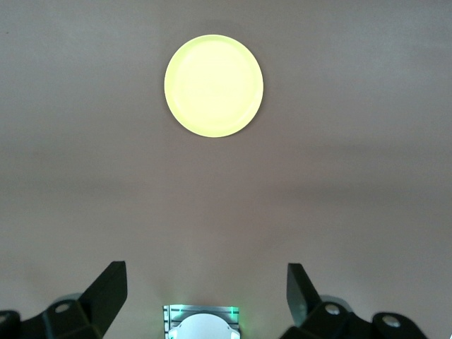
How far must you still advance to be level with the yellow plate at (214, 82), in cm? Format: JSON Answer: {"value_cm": 38.1}
